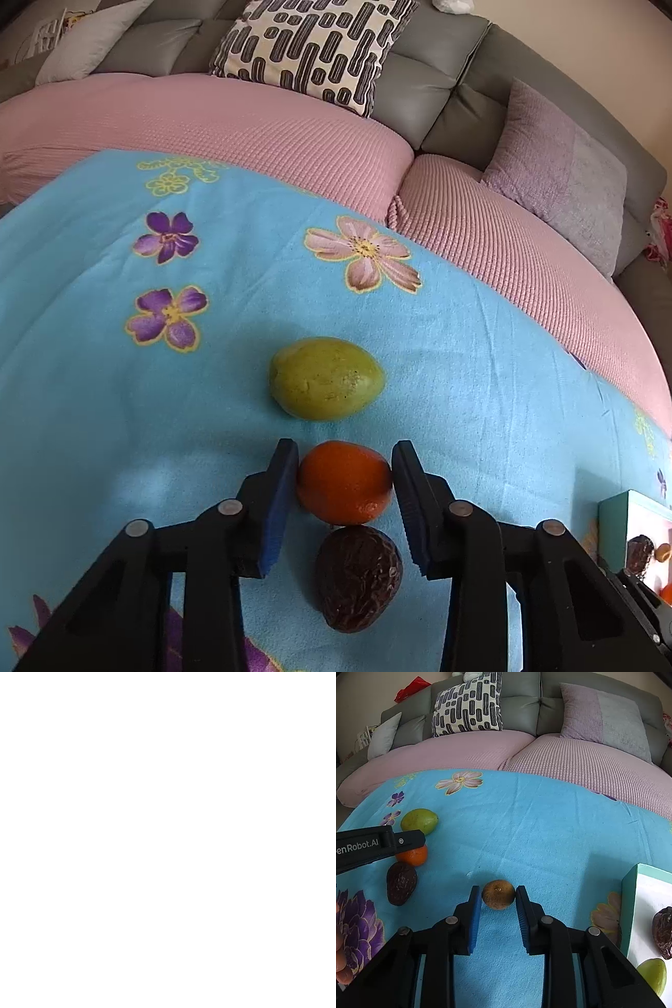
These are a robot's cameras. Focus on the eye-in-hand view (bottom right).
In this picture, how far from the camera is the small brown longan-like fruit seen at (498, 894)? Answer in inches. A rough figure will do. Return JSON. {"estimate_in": 5}
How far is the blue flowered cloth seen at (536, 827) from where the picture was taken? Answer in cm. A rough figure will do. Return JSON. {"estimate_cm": 18}
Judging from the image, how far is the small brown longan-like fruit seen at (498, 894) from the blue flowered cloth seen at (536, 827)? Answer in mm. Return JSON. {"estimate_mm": 96}
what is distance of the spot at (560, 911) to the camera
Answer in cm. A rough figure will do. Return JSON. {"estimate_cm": 12}
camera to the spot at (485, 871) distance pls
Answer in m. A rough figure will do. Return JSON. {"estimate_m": 0.15}
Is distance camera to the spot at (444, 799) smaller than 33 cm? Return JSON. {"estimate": true}
